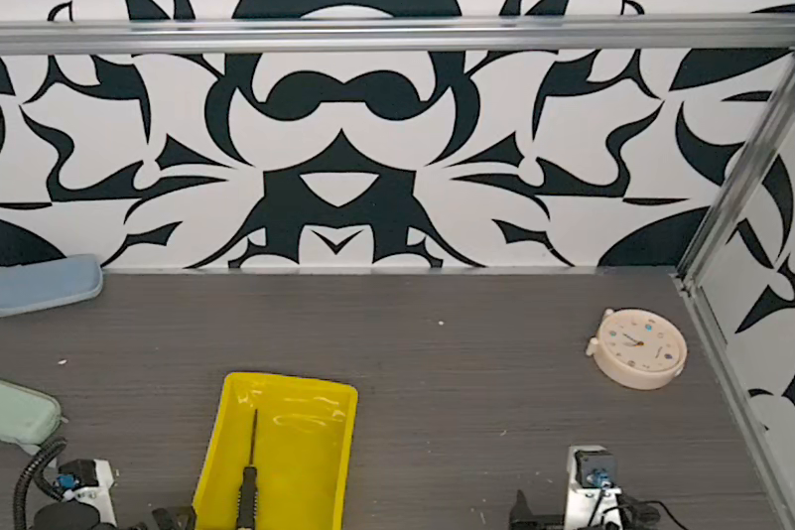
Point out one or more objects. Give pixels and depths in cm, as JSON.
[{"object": "black screwdriver yellow tip", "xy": [248, 499], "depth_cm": 94.5}, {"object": "green glasses case", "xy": [3, 408], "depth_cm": 103.9}, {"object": "yellow plastic bin", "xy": [305, 440], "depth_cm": 103.9}, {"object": "pink round alarm clock", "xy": [637, 349], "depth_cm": 110.1}]
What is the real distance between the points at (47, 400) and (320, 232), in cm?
49.7
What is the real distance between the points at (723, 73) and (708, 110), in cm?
5.0
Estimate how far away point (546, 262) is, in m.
1.276
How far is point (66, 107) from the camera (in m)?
1.049
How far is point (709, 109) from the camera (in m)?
1.054
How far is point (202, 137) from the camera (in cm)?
108.9
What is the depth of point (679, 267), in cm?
127.4
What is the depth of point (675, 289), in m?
1.241
